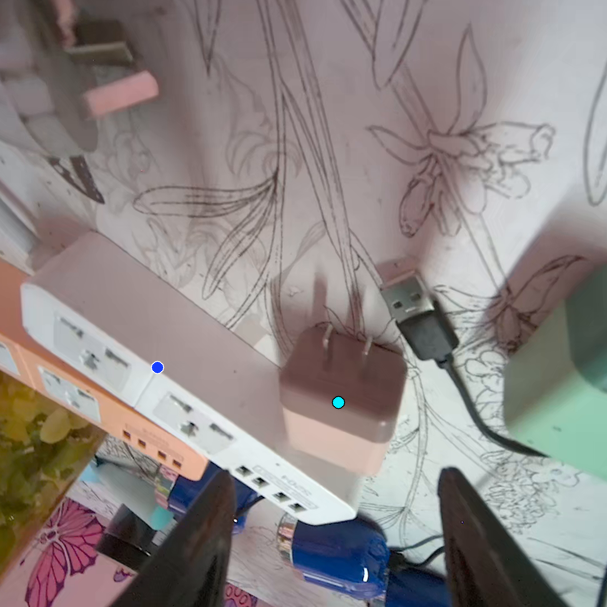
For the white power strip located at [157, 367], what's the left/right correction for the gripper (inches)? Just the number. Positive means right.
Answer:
-2.7
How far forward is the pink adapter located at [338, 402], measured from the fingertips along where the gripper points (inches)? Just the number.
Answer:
1.2
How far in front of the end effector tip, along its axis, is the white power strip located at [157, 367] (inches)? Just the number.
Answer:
2.0
